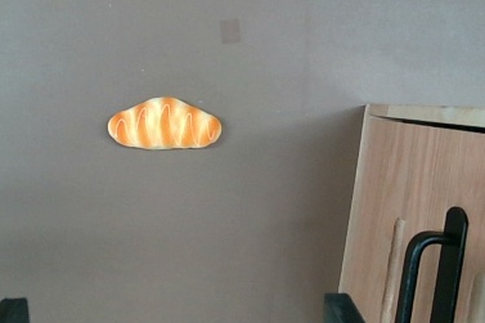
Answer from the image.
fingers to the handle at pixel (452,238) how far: approx. 27.6 cm
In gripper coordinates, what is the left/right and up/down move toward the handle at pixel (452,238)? 18.9 cm to the right; 6.6 cm down
